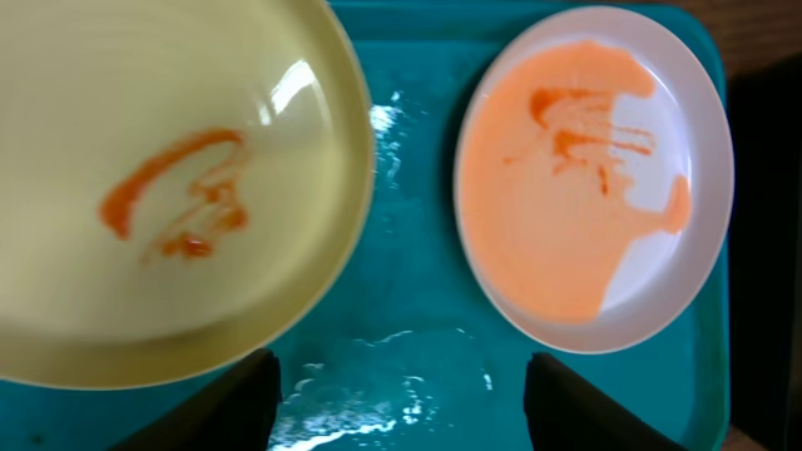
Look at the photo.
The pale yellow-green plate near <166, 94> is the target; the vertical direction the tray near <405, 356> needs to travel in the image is up.
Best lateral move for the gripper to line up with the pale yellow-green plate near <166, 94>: left.
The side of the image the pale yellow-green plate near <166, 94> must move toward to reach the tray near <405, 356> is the right.
